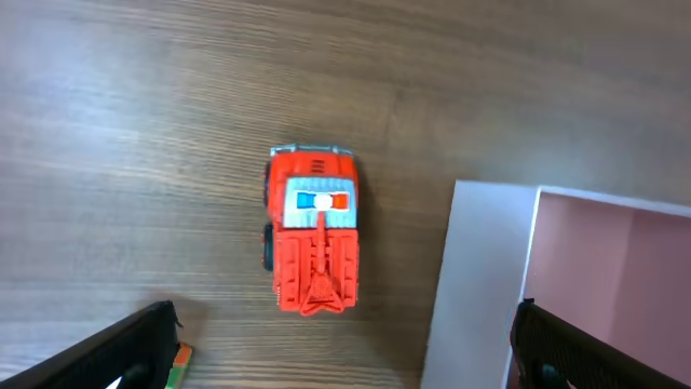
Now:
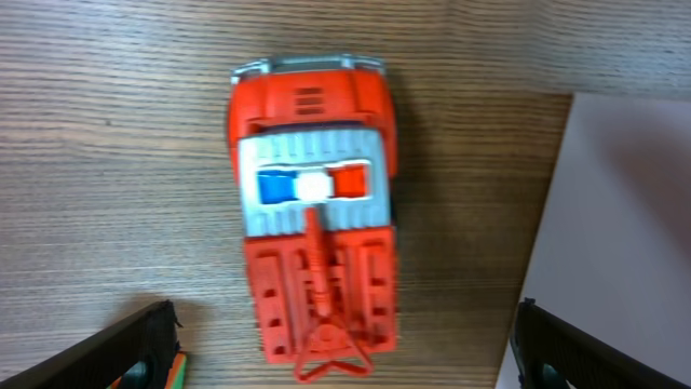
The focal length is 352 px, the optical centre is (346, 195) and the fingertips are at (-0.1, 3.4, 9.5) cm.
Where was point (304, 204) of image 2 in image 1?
[316, 211]
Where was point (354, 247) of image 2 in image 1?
[338, 238]
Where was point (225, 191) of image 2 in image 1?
[245, 222]
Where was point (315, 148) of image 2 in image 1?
[324, 184]
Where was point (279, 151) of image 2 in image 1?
[304, 187]
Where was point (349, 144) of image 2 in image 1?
[339, 184]
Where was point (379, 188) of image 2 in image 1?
[352, 209]
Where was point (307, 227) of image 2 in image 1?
[317, 222]
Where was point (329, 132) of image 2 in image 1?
[329, 180]
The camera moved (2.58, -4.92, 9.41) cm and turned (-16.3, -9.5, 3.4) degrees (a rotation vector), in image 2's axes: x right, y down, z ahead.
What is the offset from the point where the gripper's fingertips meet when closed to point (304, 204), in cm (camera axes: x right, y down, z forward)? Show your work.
Match in image 1: (316, 211)
Lens distortion: small
Without the rotation = (316, 211) rotated by (16.3, 9.5, -3.4) degrees = (373, 109)
Disparity in y = 109 − 204 = -95 px
Pixels from centre = 109 − 195 = -86 px
Depth = (focal length × move down − pixels from centre × move ahead) / disparity = (352 × (-4.92) − (-86) × 9.41) / (-95) = (-1731.84 − (-809.26)) / (-95) = -922.58 / (-95) = 9.7 cm
Right of the camera = (x − centre x) × depth / focal length = (304 − 346) × 9.7 / 352 = -1.2 cm
Down from the camera = (y − centre y) × depth / focal length = (204 − 195) × 9.7 / 352 = 0.2 cm
From the fingertips = (right, down, depth) − fingertips = (-1.2, 0.2, 9.7) − (-0.1, 3.4, 9.5) = (-1.1, -3.2, 0.2) cm
Between the fingers? no
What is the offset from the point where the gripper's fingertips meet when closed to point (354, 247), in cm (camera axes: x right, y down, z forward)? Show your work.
Match in image 1: (338, 238)
Lens distortion: small
Without the rotation = (338, 238) rotated by (16.3, 9.5, -3.4) degrees = (397, 136)
Disparity in y = 136 − 247 = -111 px
Pixels from centre = 136 − 195 = -59 px
Depth = (focal length × move down − pixels from centre × move ahead) / disparity = (352 × (-4.92) − (-59) × 9.41) / (-111) = (-1731.84 − (-555.19)) / (-111) = -1176.65 / (-111) = 10.6 cm
Right of the camera = (x − centre x) × depth / focal length = (354 − 346) × 10.6 / 352 = 0.2 cm
Down from the camera = (y − centre y) × depth / focal length = (247 − 195) × 10.6 / 352 = 1.6 cm
From the fingertips = (right, down, depth) − fingertips = (0.2, 1.6, 10.6) − (-0.1, 3.4, 9.5) = (0.3, -1.8, 1.1) cm
Between the fingers? no
